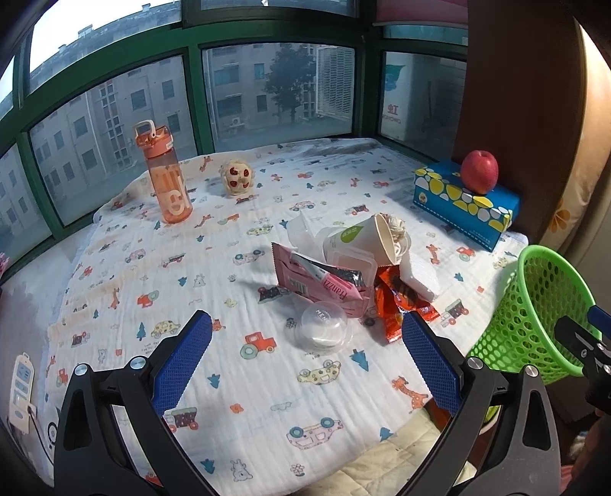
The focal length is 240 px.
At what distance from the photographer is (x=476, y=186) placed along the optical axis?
34.7 centimetres

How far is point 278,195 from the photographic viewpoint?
534mm

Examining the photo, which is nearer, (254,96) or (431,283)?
(431,283)

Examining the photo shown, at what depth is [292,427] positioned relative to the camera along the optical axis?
0.19 m

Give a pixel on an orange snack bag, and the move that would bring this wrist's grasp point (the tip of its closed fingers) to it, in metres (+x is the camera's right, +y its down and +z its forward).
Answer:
(401, 305), offset (0.115, 0.037, 0.134)

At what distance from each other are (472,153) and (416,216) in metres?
0.18

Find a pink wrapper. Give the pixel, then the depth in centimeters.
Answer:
(321, 284), 25.8 centimeters

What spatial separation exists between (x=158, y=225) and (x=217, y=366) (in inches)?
14.65

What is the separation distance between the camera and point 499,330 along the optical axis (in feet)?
0.89

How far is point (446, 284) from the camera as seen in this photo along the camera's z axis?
1.029 feet

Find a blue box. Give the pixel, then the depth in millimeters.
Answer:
(464, 204), 369 millimeters

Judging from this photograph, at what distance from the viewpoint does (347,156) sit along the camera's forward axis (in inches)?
28.58

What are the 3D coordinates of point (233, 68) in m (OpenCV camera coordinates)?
(-0.218, -0.528, 0.523)

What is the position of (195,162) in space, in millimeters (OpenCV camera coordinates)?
(-329, -249, 607)

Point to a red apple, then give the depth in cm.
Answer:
(479, 172), 32.9 cm

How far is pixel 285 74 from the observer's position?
2.018 feet

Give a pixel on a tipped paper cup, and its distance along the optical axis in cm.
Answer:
[367,240], 27.5 cm

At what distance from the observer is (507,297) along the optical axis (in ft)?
0.93

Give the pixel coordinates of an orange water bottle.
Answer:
(164, 176)

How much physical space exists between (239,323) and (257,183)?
39.9cm

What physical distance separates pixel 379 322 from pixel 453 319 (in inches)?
4.28

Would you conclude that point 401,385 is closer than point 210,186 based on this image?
Yes

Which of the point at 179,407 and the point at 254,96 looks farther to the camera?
the point at 254,96
